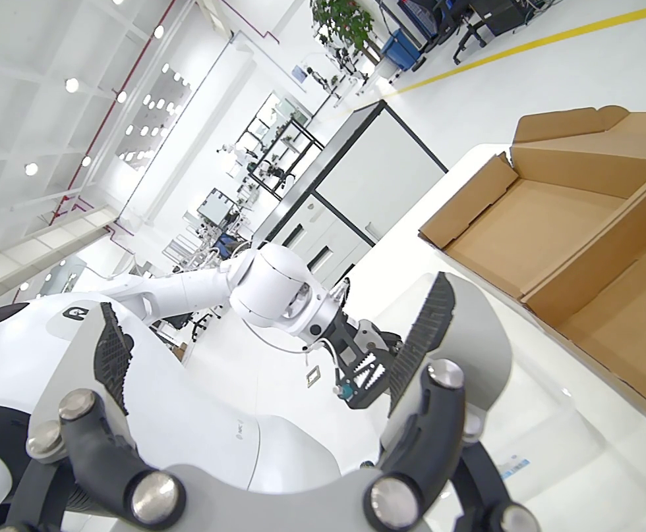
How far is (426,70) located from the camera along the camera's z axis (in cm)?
440.8

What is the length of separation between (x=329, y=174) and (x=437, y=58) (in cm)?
426.7

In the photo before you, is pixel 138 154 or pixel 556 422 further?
pixel 138 154

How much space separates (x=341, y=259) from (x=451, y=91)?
10.019 ft

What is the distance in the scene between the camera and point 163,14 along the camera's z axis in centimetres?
513.2

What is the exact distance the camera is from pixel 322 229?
3.798 ft

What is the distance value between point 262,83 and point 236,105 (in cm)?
60.4

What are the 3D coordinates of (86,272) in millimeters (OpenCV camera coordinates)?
(-4400, 112, 5336)

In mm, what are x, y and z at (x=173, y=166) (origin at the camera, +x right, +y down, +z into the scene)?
(-2809, -1830, 5658)

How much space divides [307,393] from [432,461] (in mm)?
2220

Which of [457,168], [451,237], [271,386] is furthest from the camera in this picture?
[271,386]

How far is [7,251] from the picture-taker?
4596mm

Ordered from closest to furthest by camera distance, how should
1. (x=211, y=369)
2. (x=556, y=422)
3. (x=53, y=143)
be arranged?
(x=556, y=422)
(x=211, y=369)
(x=53, y=143)

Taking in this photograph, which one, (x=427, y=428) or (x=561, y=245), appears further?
(x=561, y=245)

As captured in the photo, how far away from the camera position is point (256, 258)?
1.316 feet

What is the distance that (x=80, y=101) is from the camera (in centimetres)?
450.5

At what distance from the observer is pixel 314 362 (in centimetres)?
230.2

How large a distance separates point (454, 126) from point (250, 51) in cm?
441.9

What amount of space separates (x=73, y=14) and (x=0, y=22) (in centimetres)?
97.6

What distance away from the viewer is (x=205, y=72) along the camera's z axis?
5.544 m

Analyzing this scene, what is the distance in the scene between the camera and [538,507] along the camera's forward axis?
31.4cm

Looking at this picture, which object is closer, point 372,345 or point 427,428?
point 427,428

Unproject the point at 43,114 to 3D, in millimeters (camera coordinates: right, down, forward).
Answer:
(-3964, -2173, 4019)
